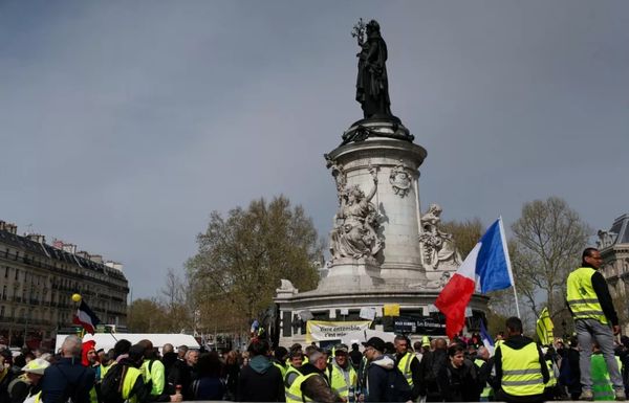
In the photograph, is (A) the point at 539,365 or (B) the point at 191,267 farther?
(B) the point at 191,267

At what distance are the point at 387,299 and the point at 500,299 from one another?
31887mm

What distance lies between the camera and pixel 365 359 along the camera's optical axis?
8781mm

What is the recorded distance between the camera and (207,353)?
7223 mm

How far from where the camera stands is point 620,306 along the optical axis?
50.8 meters

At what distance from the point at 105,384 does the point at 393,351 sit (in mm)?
4176

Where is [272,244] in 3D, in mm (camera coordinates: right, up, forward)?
(-3699, -3745, 47406)

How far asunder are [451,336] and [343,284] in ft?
41.3

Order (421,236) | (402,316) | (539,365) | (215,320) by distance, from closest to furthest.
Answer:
(539,365) < (402,316) < (421,236) < (215,320)

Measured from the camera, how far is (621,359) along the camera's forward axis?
10.0m

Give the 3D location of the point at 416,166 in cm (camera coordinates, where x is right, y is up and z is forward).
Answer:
(489, 166, 2603)

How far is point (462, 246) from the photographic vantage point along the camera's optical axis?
159ft

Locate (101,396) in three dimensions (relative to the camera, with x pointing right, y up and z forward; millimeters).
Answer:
(-2509, -2293, 6398)

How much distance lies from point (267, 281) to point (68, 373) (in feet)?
135

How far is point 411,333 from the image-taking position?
762 inches

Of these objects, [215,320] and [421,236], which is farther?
[215,320]

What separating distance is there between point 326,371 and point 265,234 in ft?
129

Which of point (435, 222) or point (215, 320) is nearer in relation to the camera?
point (435, 222)

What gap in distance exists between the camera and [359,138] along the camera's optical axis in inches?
1006

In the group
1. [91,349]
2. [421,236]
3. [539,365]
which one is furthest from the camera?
[421,236]

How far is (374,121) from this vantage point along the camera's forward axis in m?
26.2

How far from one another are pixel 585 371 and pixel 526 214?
1642 inches

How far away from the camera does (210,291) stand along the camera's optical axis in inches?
1829
